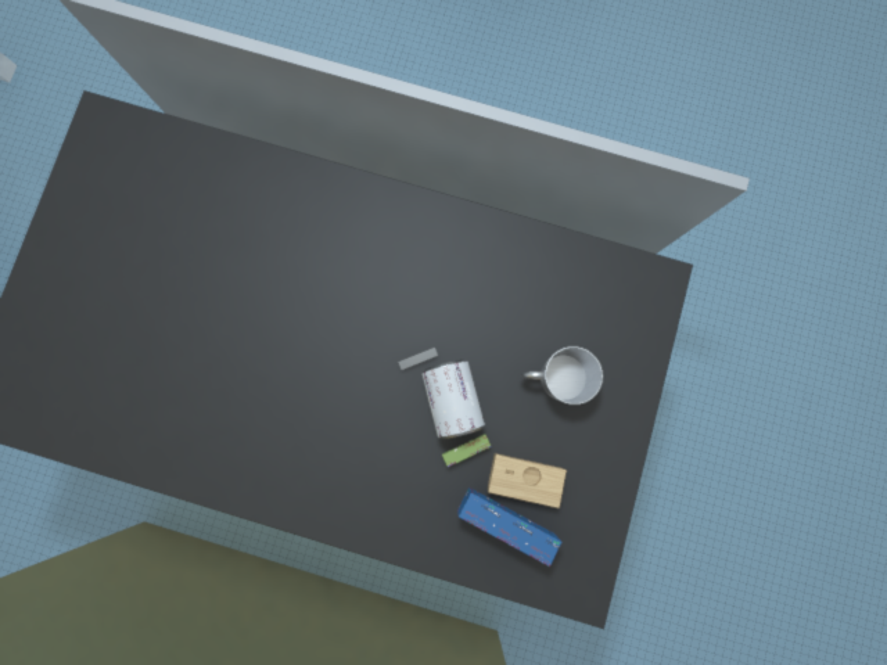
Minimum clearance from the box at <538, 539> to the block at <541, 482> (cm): 1.0 cm
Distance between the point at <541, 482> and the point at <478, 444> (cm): 11.2 cm
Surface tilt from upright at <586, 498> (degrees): 90°
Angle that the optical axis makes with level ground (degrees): 83°
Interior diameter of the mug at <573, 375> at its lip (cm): 8.3 cm
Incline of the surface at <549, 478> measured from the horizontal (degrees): 0°
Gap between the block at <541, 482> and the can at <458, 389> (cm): 4.6 cm
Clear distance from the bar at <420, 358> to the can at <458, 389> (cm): 1.7 cm
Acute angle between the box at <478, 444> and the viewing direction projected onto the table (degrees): 62°
